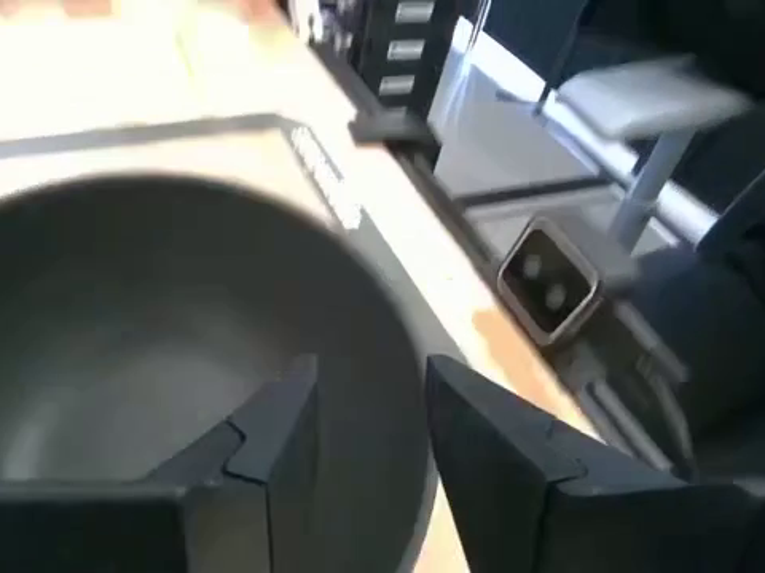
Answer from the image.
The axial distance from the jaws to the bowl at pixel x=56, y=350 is 7.0 cm.
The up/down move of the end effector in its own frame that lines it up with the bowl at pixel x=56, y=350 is 2.8 cm down.
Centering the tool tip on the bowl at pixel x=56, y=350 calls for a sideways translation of 10.9 cm left.
